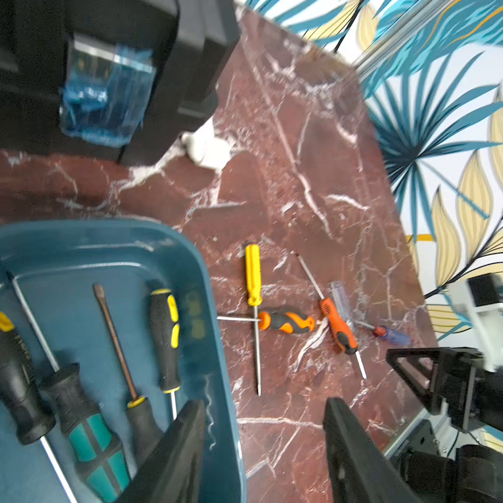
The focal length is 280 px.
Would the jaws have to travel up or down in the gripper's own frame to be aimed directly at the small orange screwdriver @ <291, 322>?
down

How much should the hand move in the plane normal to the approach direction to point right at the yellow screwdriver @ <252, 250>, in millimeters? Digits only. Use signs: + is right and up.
-14, -66

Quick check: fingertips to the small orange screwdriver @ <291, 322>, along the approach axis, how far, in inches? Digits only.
8.1

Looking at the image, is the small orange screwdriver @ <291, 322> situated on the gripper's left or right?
right

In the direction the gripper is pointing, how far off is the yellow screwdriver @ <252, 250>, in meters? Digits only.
0.242

